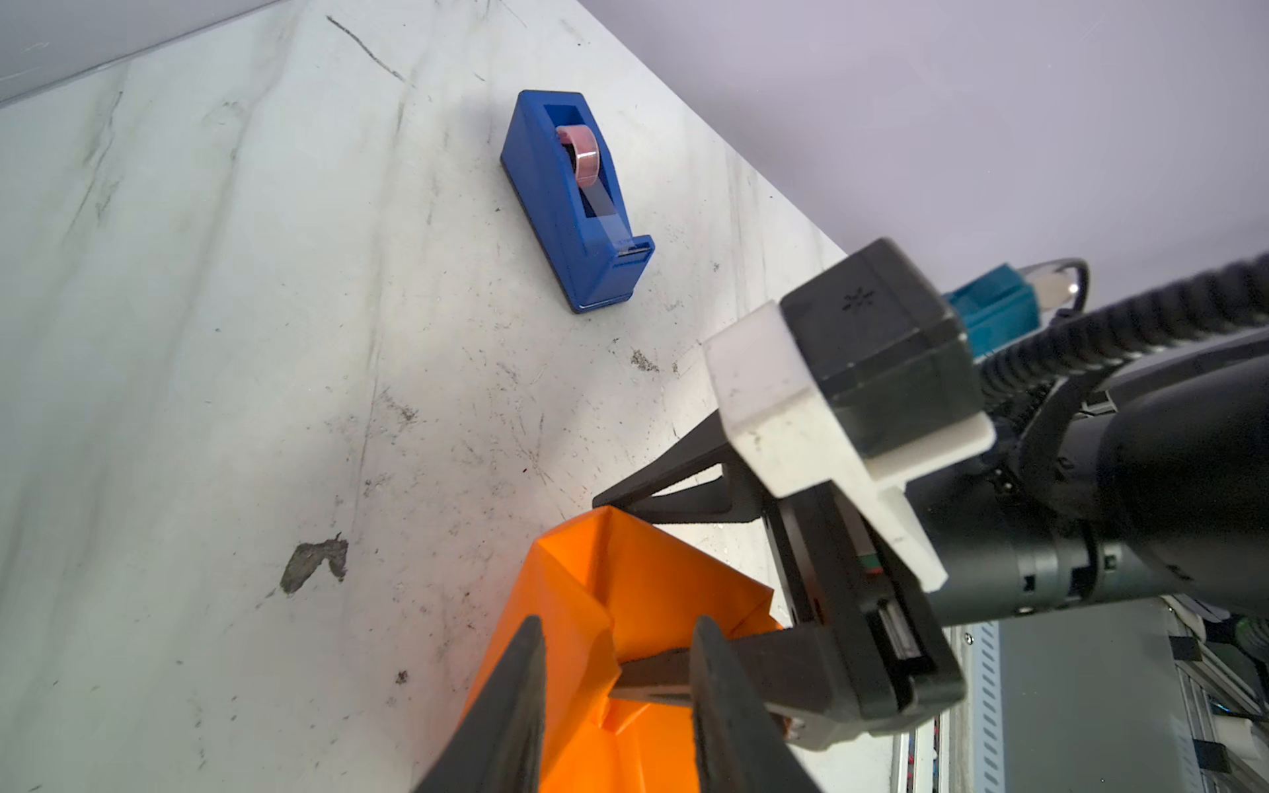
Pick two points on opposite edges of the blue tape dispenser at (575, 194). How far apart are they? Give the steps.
Physical size ~ 7.7 cm
Edge pixels: (529, 217), (615, 176)
Size in pixels = sqrt((615 - 529)**2 + (217 - 176)**2) = 95 px
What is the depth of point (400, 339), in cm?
29.7
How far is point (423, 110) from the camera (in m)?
0.370
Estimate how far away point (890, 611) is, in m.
0.128
